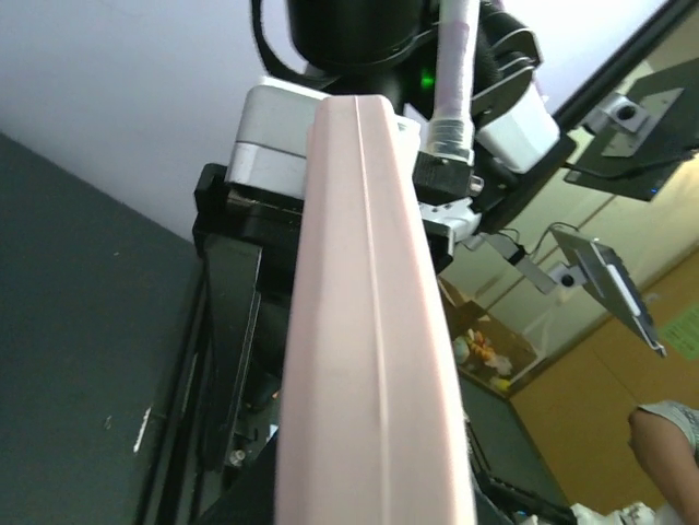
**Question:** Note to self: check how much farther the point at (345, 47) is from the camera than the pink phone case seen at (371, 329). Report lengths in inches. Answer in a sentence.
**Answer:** The camera's distance to the point at (345, 47) is greater than its distance to the pink phone case seen at (371, 329) by 4.0 inches.

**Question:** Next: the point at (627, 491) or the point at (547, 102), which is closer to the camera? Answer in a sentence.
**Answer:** Of the point at (627, 491) and the point at (547, 102), the one in front from the camera's view is the point at (547, 102).

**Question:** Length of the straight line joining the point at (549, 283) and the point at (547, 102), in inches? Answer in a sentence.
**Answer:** A straight line from the point at (549, 283) to the point at (547, 102) would be 12.6 inches long.

